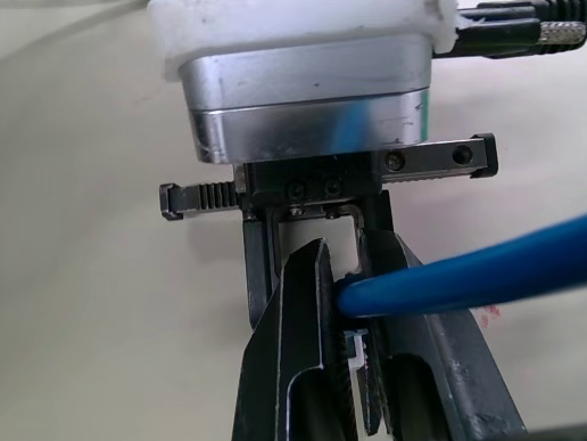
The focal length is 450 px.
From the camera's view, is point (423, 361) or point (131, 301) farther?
point (131, 301)

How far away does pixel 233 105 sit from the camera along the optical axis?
0.081 meters

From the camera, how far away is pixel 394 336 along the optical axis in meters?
0.065

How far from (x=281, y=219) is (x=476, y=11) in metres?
0.071

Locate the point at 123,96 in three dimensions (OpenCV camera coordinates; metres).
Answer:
(-0.077, -0.056, 0.205)

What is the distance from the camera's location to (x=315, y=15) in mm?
74

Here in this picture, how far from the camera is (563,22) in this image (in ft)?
0.311

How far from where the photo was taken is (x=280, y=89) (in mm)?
77

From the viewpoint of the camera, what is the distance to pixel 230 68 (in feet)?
0.258

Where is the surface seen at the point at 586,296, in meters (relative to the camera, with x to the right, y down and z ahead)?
(0.115, 0.030, 0.171)

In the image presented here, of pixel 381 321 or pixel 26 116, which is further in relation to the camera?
pixel 26 116

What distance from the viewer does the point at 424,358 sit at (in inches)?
2.42

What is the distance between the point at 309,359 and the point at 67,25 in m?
0.217

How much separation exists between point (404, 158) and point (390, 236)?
0.035 m

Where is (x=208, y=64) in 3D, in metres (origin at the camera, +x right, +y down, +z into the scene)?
(-0.015, -0.027, 0.078)

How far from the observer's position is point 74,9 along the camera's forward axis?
218 millimetres

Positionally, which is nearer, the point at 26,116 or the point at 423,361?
the point at 423,361

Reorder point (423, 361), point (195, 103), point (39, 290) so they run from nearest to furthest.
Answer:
1. point (423, 361)
2. point (195, 103)
3. point (39, 290)

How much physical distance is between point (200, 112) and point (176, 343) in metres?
0.117

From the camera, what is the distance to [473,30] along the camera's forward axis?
92 mm

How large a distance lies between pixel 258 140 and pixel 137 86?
15.0 centimetres

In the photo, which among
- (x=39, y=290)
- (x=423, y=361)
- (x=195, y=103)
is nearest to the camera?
(x=423, y=361)

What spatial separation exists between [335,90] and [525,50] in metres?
0.054
